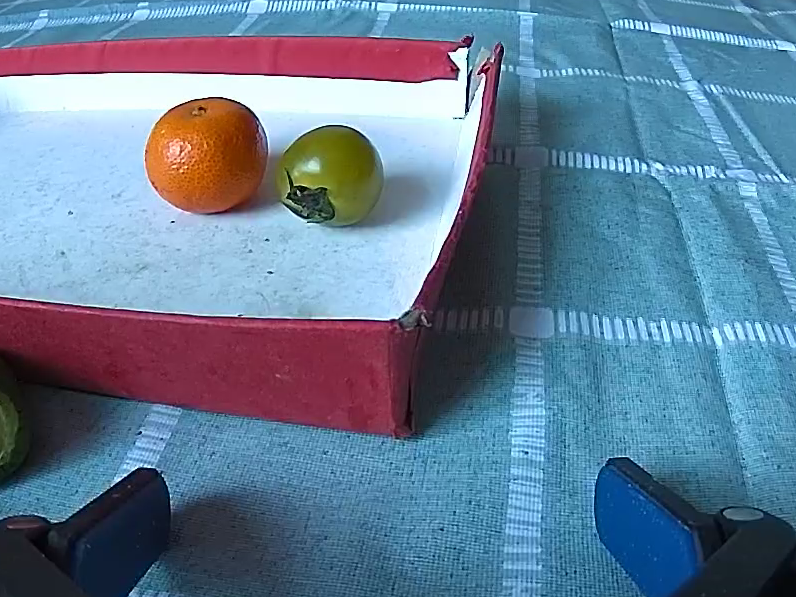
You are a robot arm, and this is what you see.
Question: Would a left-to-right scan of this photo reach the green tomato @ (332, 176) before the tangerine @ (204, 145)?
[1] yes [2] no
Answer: 2

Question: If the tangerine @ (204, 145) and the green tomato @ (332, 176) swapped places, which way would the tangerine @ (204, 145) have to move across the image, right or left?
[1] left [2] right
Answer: 2

